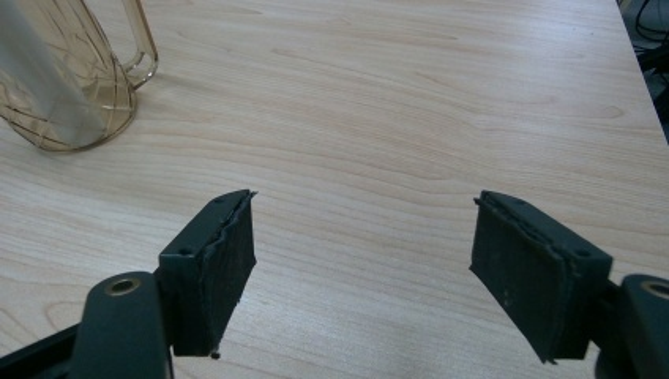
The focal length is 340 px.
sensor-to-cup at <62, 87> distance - 0.19 m
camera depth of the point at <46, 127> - 0.20 m
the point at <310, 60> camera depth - 0.27 m
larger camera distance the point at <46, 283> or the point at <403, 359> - the point at <46, 283>
